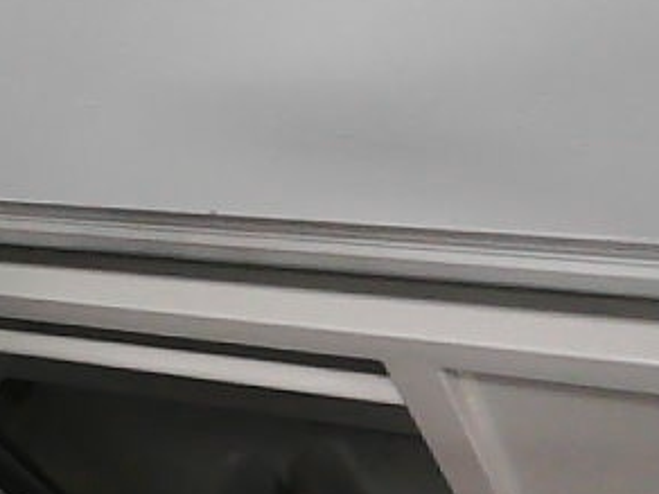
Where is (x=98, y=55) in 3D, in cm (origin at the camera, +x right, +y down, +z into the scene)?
(-5.6, -4.7, 26.6)

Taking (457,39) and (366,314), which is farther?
(366,314)

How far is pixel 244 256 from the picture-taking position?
0.322 m

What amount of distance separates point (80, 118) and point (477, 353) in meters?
0.137

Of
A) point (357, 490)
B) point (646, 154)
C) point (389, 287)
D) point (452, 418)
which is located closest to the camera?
point (357, 490)

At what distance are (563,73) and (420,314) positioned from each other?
0.125 meters

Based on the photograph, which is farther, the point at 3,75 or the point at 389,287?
the point at 389,287

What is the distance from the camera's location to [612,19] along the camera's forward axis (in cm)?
21.3

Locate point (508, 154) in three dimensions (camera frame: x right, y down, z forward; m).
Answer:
(0.041, -0.021, 0.256)

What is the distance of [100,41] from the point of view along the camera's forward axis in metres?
0.261

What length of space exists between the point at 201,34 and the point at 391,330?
12.8cm

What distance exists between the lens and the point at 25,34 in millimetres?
267

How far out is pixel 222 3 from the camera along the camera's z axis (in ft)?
0.781

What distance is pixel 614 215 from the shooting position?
264mm

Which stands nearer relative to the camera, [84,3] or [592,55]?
[592,55]

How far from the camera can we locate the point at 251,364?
16.18 inches

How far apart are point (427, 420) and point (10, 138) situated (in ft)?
0.573

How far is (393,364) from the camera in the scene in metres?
0.360

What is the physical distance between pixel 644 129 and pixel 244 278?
6.57 inches

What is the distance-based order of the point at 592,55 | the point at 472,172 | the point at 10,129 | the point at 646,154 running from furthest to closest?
the point at 10,129 → the point at 472,172 → the point at 646,154 → the point at 592,55

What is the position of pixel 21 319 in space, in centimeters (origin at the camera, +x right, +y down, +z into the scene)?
(-12.7, 3.0, 45.2)

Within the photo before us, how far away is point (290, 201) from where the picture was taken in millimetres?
299

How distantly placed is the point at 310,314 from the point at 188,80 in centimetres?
11.2
